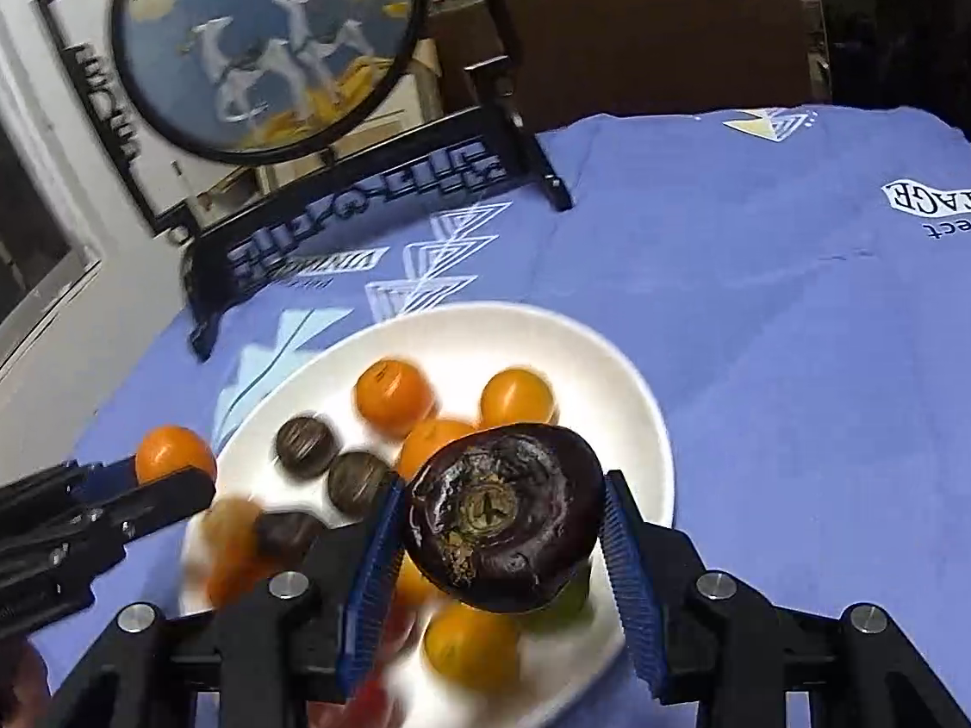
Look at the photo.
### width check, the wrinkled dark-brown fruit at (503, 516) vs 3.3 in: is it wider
no

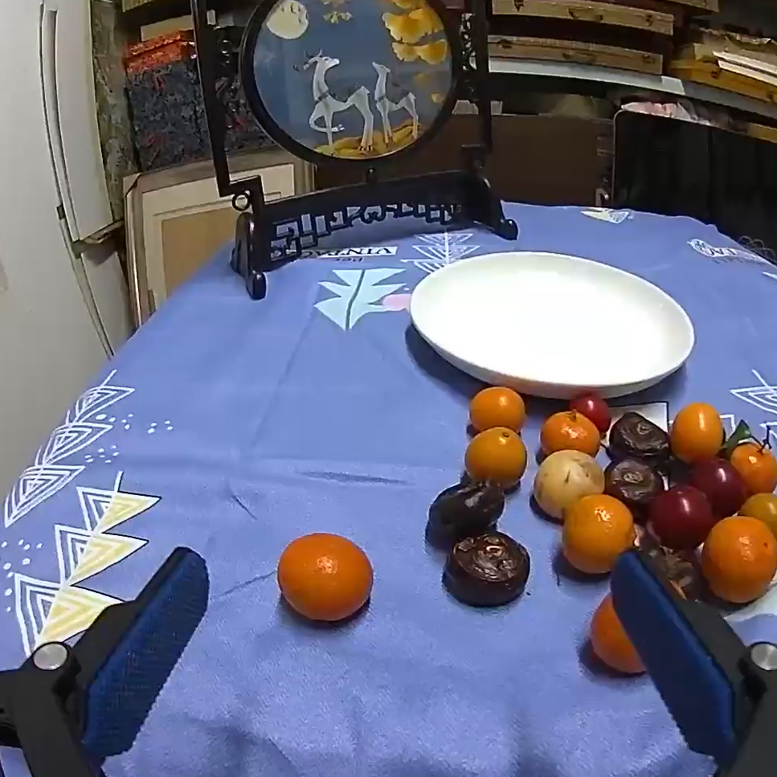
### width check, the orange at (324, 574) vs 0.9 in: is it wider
yes

